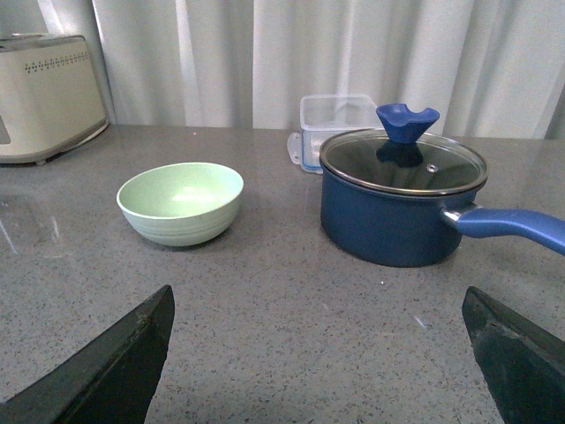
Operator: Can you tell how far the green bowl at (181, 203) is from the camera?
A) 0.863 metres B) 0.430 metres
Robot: B
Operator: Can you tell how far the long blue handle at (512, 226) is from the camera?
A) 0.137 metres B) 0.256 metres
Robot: B
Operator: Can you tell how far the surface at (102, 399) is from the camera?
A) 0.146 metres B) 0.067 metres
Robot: B
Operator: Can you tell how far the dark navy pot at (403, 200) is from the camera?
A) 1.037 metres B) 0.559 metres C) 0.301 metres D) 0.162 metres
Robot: C
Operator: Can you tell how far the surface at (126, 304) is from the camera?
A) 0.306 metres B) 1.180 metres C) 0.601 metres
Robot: A
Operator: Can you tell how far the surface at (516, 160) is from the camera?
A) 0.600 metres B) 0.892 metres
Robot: A
